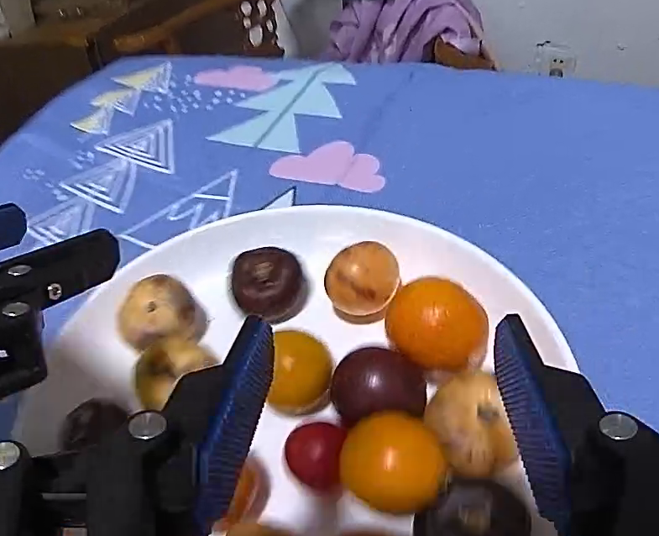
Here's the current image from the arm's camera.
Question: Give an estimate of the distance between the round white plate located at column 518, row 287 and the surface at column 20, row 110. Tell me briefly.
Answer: The distance is about 132.9 centimetres.

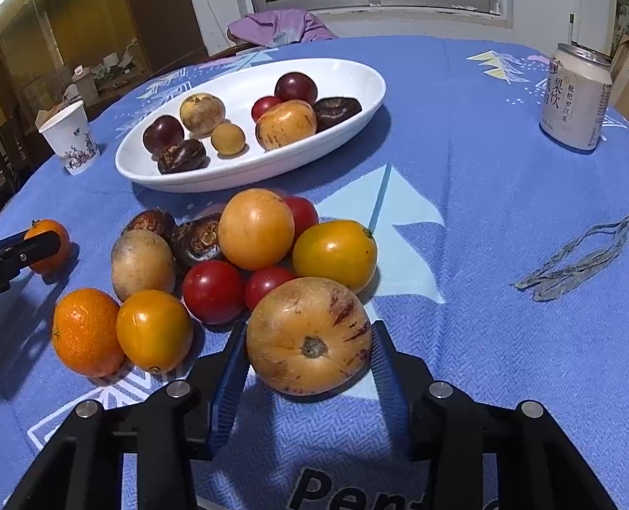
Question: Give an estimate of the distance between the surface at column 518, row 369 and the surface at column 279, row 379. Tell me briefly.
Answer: The distance is about 10.1 centimetres.

